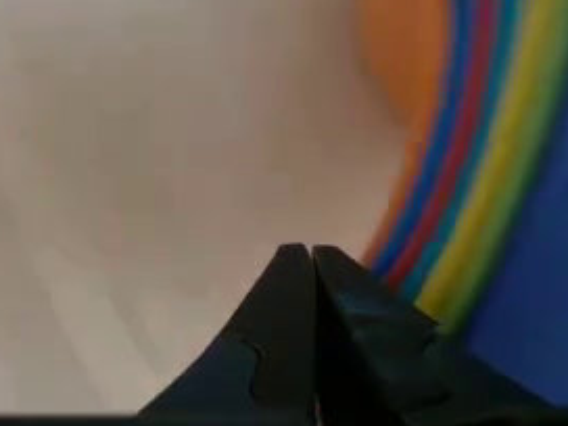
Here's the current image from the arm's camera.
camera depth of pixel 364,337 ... 3.0in
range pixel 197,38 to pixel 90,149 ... 1.4in
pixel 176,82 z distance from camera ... 5.9in
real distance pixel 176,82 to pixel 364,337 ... 3.7in
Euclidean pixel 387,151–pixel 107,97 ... 2.7in
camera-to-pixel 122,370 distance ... 6.3in
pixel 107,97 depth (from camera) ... 5.8in
